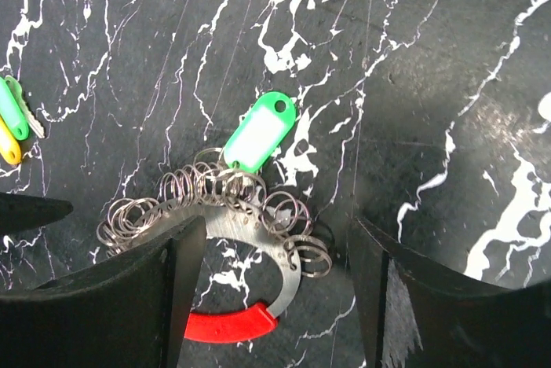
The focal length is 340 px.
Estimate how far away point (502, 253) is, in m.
0.146
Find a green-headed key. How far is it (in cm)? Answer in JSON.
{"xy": [260, 132], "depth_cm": 17.5}
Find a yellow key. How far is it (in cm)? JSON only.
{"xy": [1, 136], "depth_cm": 25.5}
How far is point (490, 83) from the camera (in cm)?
13.7
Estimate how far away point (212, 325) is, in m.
0.211
